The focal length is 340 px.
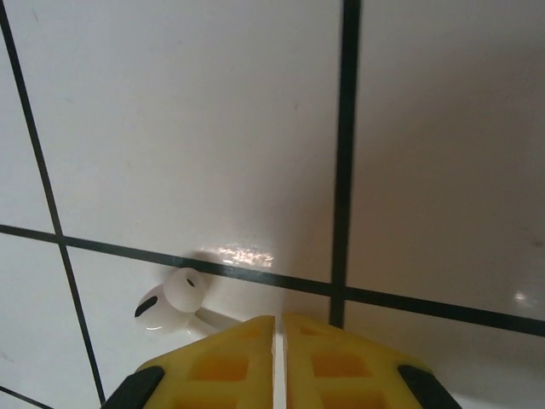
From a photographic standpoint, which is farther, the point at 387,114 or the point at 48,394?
the point at 48,394

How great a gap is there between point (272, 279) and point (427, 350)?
1.69 inches

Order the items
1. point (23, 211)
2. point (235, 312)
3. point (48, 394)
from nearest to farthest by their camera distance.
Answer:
point (235, 312)
point (23, 211)
point (48, 394)

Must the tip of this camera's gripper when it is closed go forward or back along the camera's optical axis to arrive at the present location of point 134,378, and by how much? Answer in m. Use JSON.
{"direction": "back", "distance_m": 0.033}

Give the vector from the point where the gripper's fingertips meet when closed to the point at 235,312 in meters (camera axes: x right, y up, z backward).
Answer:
(-0.013, 0.003, -0.009)

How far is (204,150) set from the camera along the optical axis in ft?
0.28

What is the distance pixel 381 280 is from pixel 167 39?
78 millimetres

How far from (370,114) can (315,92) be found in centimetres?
1.3

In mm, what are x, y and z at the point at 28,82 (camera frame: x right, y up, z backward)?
(-74, 38, -101)

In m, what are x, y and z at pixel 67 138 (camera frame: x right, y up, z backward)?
(-0.063, 0.021, -0.103)

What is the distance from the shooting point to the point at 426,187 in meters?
0.07

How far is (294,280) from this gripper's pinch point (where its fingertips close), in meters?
0.02

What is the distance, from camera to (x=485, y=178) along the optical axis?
66mm

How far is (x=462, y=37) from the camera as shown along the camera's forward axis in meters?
0.06

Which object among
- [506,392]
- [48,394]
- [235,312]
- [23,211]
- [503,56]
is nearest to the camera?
[503,56]

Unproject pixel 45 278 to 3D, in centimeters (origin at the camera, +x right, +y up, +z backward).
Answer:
(-9.0, -2.8, -13.2)

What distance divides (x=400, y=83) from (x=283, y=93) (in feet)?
0.08

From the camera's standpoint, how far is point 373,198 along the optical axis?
0.08 metres

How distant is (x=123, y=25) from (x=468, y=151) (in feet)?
0.28

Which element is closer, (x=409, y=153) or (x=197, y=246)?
(x=409, y=153)

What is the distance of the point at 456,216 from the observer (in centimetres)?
7.0

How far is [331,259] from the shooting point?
8.4 cm

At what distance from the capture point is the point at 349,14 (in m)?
0.07

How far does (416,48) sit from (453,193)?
0.097 ft

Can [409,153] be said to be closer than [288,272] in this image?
Yes

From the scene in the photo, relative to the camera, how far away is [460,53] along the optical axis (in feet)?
0.20

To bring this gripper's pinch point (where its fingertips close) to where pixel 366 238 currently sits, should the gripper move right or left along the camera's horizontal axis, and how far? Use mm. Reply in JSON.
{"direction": "right", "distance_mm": 20}
